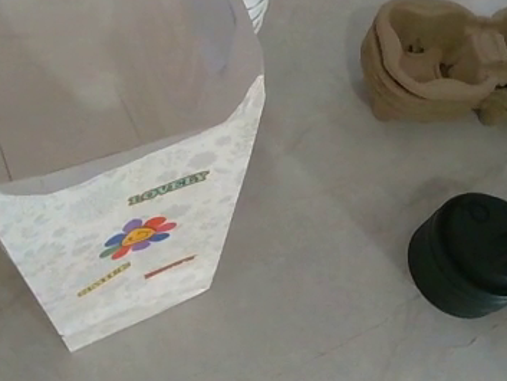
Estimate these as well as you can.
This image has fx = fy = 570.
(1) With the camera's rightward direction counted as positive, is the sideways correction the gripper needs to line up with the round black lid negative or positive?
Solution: positive
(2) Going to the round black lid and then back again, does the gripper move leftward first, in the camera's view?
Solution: no
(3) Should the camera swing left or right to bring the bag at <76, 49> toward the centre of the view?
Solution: left
